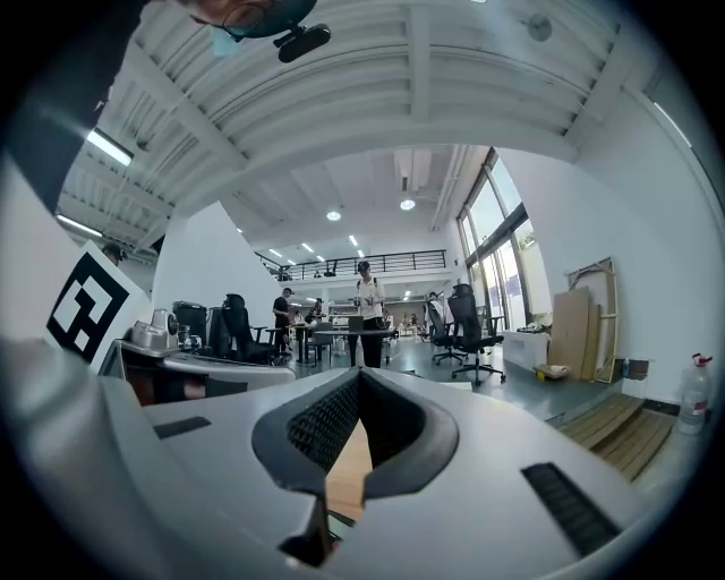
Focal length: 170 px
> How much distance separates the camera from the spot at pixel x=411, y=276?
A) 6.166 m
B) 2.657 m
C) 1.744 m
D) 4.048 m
A) 6.166 m
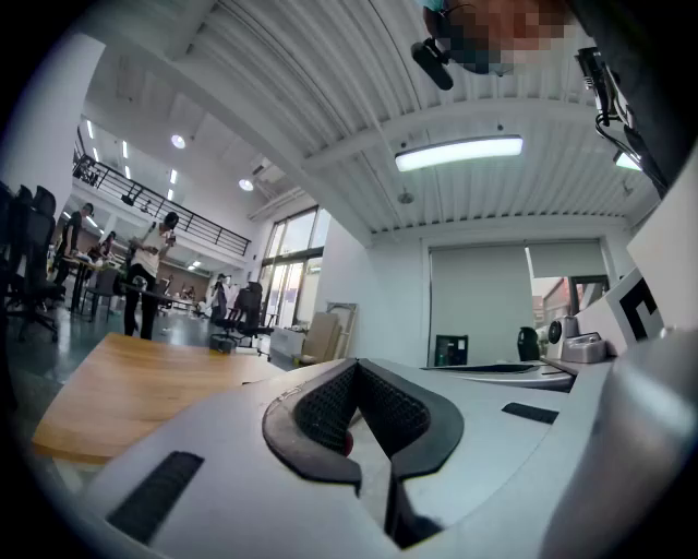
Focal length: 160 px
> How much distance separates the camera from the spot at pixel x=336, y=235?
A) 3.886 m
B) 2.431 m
A) 3.886 m
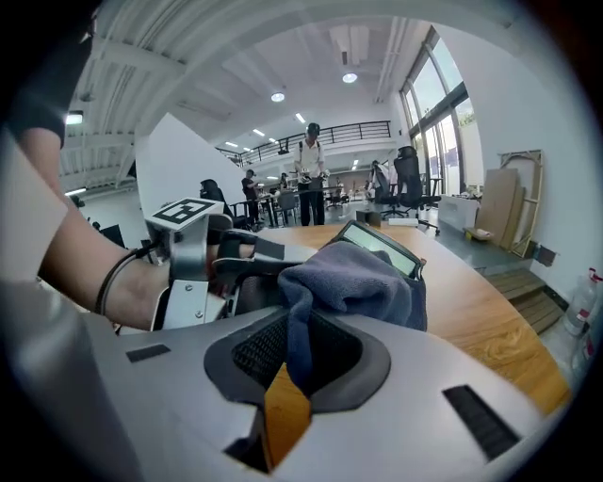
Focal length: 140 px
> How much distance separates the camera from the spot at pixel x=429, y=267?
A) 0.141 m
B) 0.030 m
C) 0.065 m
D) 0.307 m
D) 0.307 m
